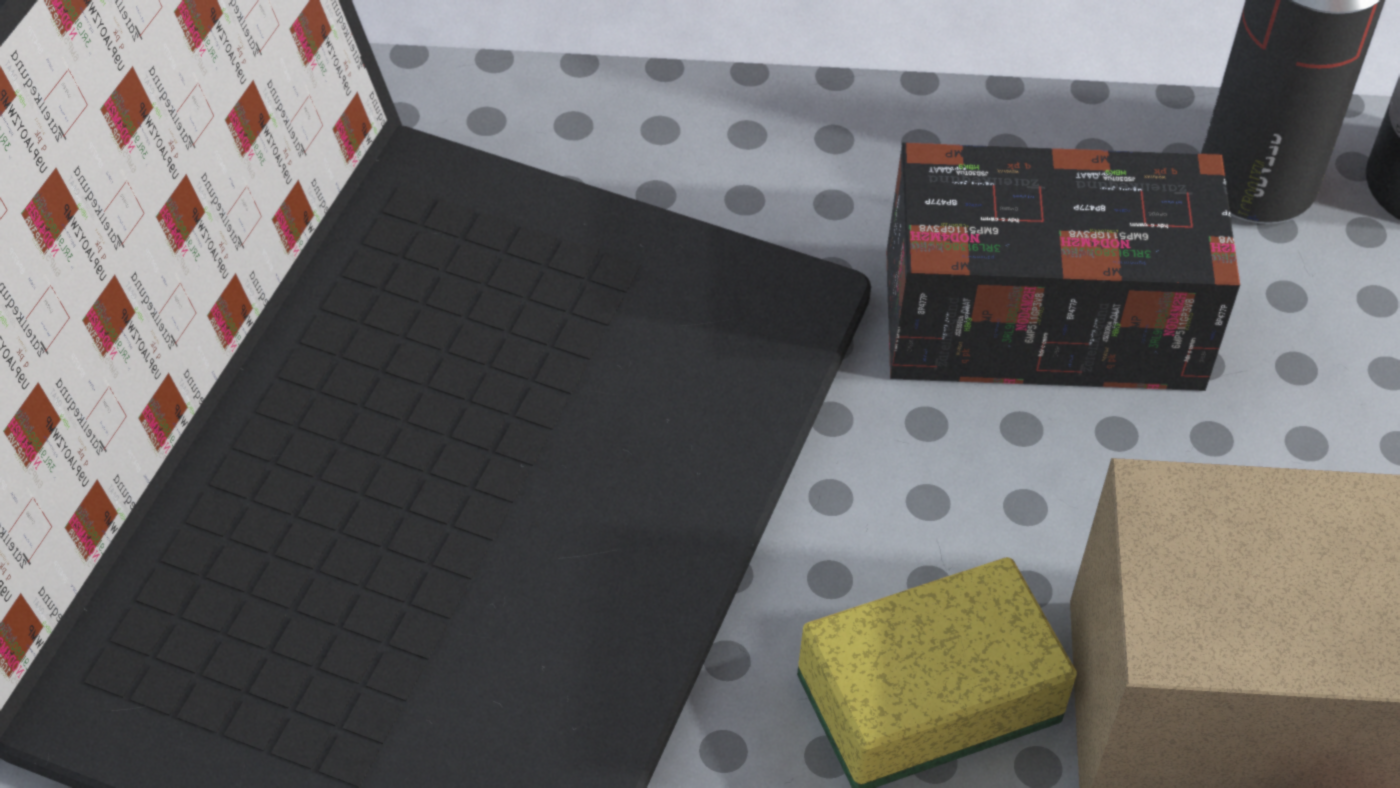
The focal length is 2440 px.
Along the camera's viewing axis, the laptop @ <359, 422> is 0.96 metres out.
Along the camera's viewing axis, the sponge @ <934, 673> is 0.88 metres out.
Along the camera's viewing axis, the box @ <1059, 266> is 0.95 metres out.
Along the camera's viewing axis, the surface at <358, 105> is 1.03 metres out.
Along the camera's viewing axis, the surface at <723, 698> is 0.91 metres out.
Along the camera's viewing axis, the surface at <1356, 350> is 1.02 metres out.
